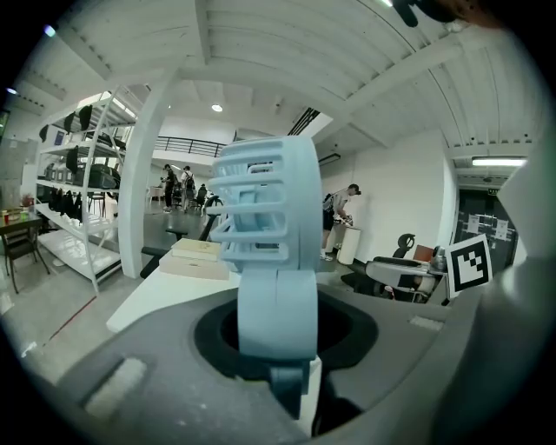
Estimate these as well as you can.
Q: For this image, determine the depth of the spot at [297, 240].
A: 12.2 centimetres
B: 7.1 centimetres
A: B
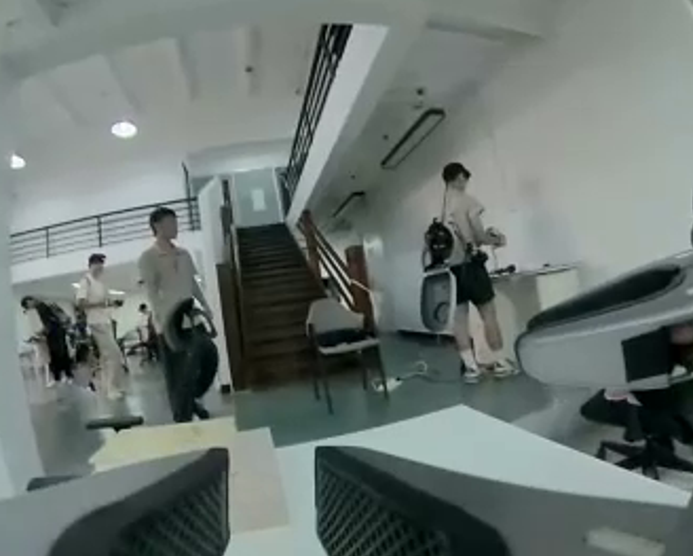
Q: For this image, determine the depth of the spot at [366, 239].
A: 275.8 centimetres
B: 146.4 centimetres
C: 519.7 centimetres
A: C
